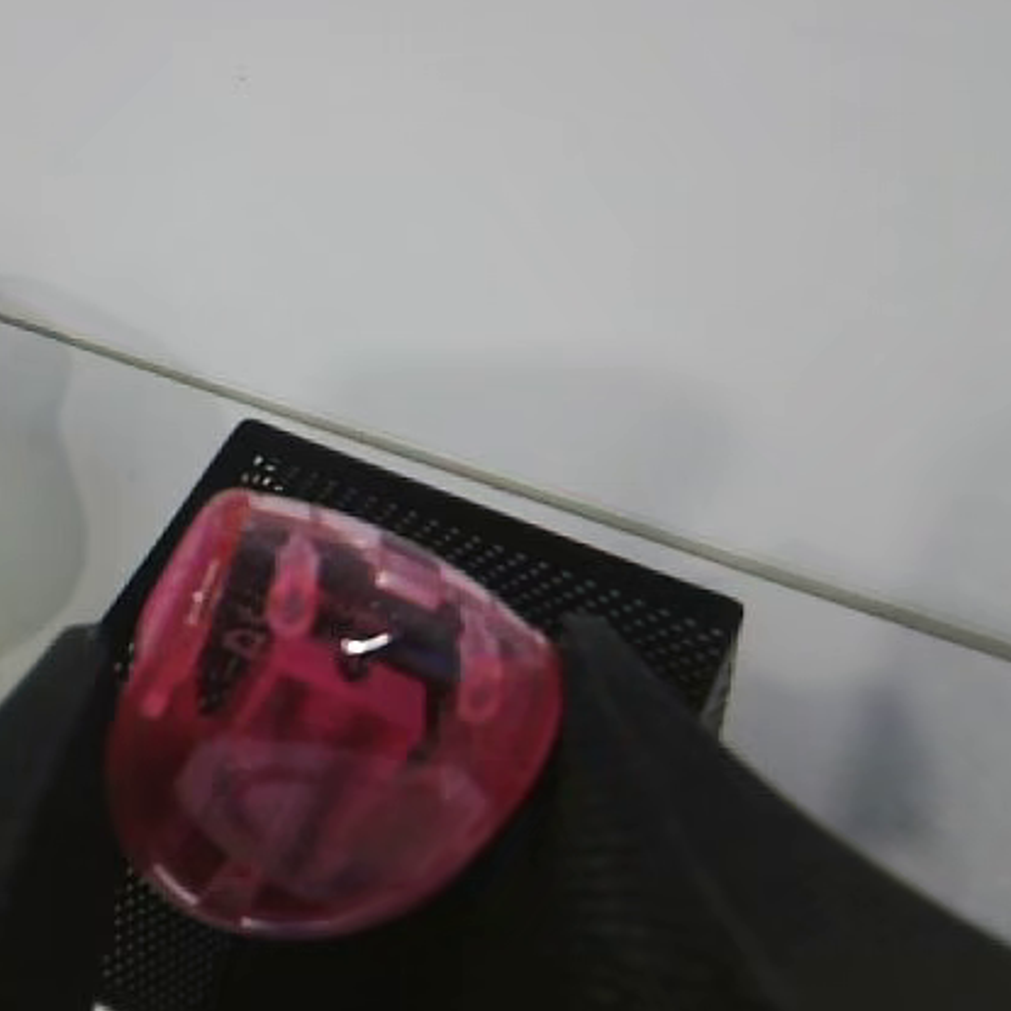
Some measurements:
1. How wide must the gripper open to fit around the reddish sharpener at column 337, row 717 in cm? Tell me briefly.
I'd put it at 3.7 centimetres.
